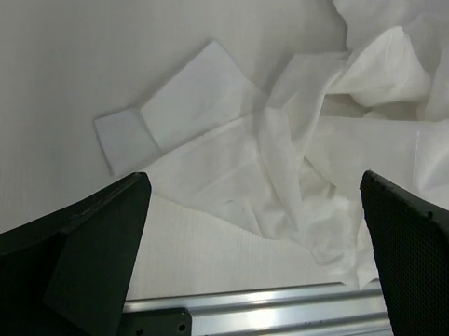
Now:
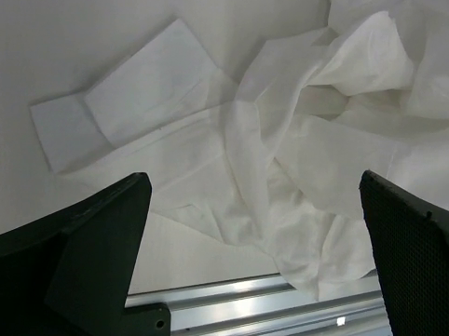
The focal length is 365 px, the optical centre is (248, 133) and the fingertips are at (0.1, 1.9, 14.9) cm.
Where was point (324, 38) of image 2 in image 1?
[343, 56]
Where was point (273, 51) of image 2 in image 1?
[299, 65]
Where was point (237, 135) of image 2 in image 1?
[269, 139]
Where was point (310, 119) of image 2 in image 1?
[335, 121]
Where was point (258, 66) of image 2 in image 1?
[285, 78]
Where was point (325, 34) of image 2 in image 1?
[344, 54]
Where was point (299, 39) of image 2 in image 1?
[321, 57]
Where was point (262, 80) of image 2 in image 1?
[289, 89]
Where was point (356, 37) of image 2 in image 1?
[373, 48]
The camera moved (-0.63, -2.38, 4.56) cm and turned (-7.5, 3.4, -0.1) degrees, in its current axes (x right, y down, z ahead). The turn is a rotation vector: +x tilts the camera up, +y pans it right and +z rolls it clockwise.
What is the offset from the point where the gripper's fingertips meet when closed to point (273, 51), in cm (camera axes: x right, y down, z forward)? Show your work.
In image 1: (299, 65)
Lens distortion: too large to triangulate
Depth: about 33.7 cm
Right of the camera = (x - centre x) * depth / focal length = (273 - 248) * 33.7 / 365 = 2.3 cm
Down from the camera = (y - centre y) * depth / focal length = (51 - 133) * 33.7 / 365 = -7.6 cm
From the fingertips = (right, down, depth) - fingertips = (2.3, -7.6, 33.7) - (0.1, 1.9, 14.9) = (2.2, -9.5, 18.8) cm
Between the fingers? no
